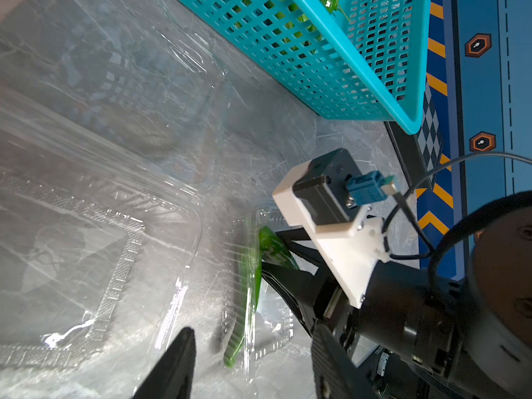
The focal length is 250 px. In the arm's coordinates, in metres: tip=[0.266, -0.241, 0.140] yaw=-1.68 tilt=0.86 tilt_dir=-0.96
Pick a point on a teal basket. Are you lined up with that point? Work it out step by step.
Teal basket: pixel (352, 65)
Going straight down, the gripper lands at: (150, 277)
Gap right in the image ≈ 0.107 m
Gap up in the image ≈ 0.149 m
Image right, in the arm's axes = (cos(yaw), sin(yaw)) = (cos(-1.68), sin(-1.68)) = (-0.109, -0.994)
Image up, in the arm's axes = (-sin(yaw), cos(yaw)) = (0.994, -0.109)
Move = gap right × image right + gap up × image up = 0.107 × (-0.109, -0.994) + 0.149 × (0.994, -0.109) = (0.136, -0.123) m
Goal = tip + move = (0.266, -0.241) + (0.136, -0.123) = (0.402, -0.364) m
Distance to move = √(0.136² + (-0.123)²) = 0.183 m
Lined up (within 0.02 m)? 0.183 ≥ 0.02, so no
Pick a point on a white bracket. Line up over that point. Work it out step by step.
White bracket: pixel (355, 265)
Going straight down, the gripper lands at: (150, 277)
Gap right in the image ≈ 0.094 m
Gap up in the image ≈ 0.013 m
Image right, in the arm's axes = (cos(yaw), sin(yaw)) = (cos(-1.68), sin(-1.68)) = (-0.109, -0.994)
Image up, in the arm's axes = (-sin(yaw), cos(yaw)) = (0.994, -0.109)
Move = gap right × image right + gap up × image up = 0.094 × (-0.109, -0.994) + 0.013 × (0.994, -0.109) = (0.003, -0.095) m
Goal = tip + move = (0.266, -0.241) + (0.003, -0.095) = (0.269, -0.336) m
Distance to move = √(0.003² + (-0.095)²) = 0.095 m
Lined up before moving (within 0.02 m)? 0.095 ≥ 0.02, so no
